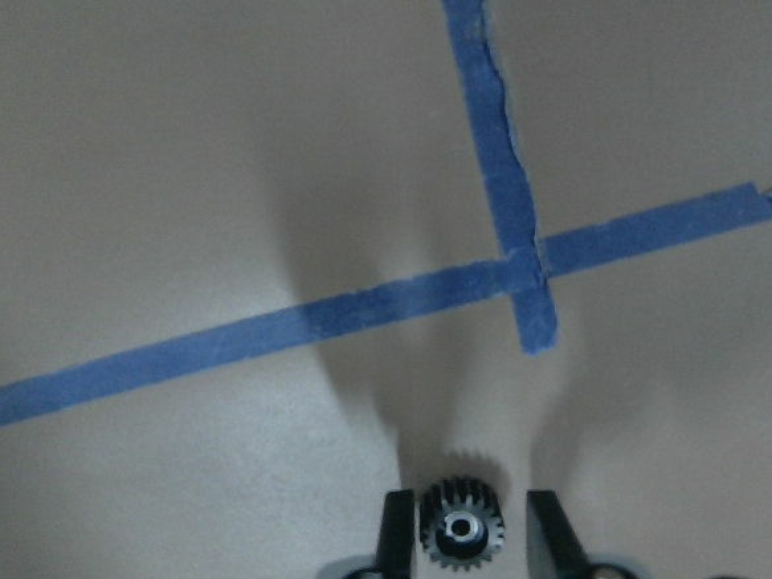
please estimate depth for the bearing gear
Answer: 16.0 cm
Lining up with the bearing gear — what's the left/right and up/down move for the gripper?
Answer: left 0.2 cm, then up 0.1 cm
